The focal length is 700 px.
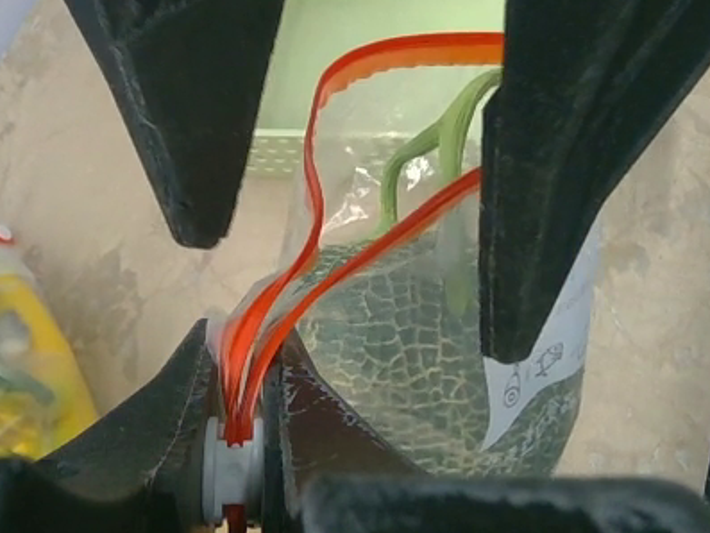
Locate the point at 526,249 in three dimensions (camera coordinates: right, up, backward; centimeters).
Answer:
(2.3, 0.2, -9.6)

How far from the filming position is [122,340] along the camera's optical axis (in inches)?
20.72

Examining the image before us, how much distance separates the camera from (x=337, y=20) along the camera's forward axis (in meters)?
0.586

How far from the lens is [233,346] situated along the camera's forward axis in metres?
0.126

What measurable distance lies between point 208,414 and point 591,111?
63mm

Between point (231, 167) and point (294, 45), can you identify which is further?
point (294, 45)

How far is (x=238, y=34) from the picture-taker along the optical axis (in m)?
0.129

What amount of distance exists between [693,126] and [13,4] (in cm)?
66.7

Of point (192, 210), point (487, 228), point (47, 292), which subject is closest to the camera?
point (487, 228)

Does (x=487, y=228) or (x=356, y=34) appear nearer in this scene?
(x=487, y=228)

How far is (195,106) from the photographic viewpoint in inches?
4.89

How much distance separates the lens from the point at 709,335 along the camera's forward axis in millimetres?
426

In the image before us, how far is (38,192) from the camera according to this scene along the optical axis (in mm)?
609

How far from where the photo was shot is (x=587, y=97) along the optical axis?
79mm

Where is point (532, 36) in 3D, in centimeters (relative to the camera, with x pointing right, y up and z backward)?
(1.9, 2.5, -7.5)

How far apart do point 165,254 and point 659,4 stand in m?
0.500

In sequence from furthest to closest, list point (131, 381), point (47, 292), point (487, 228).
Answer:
1. point (47, 292)
2. point (131, 381)
3. point (487, 228)

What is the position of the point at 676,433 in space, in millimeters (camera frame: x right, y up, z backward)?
(177, -92, -411)

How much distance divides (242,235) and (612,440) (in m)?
0.287

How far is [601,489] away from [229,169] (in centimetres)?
11.3

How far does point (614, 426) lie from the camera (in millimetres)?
420

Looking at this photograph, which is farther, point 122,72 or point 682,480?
point 682,480

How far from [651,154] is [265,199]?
0.899 ft
